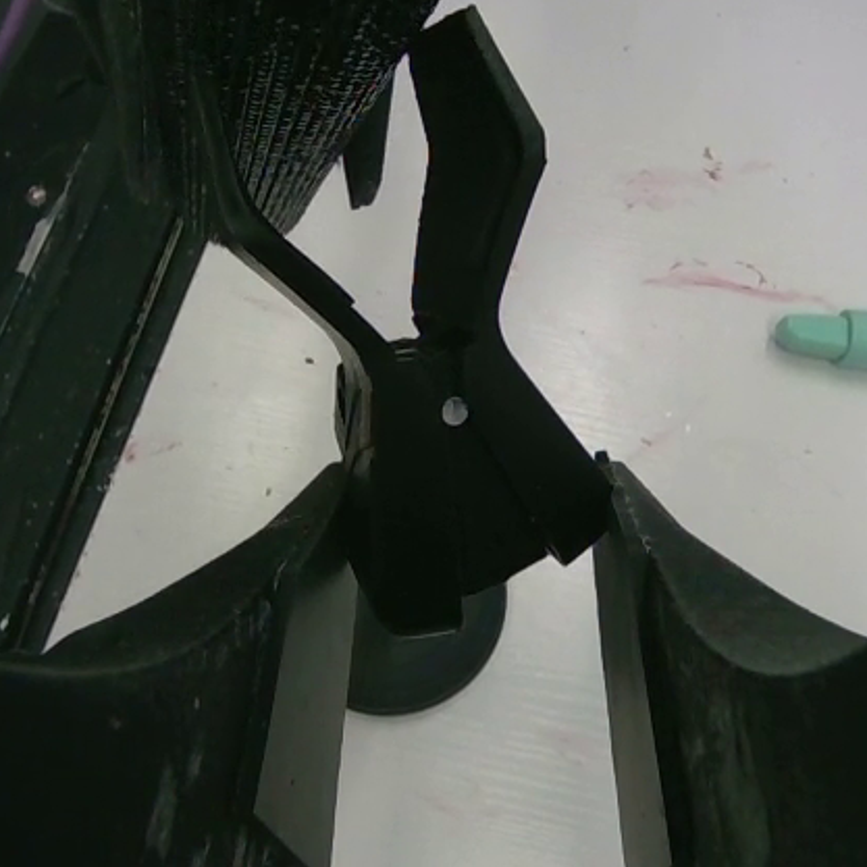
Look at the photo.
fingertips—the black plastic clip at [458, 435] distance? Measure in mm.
24 mm.
